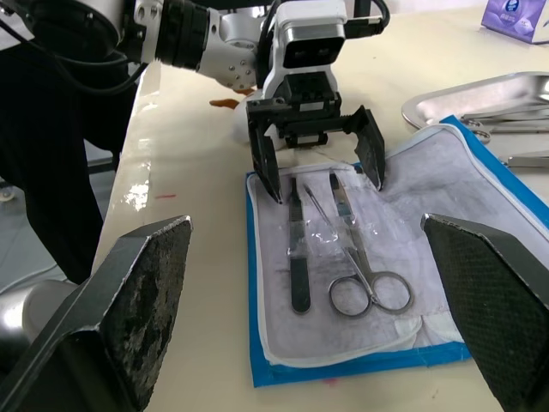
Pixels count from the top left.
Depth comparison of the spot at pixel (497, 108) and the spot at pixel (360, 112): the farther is the spot at pixel (497, 108).
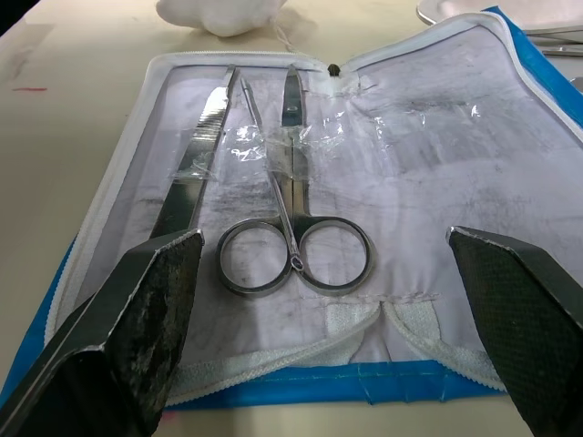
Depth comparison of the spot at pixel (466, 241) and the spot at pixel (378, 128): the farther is the spot at pixel (378, 128).
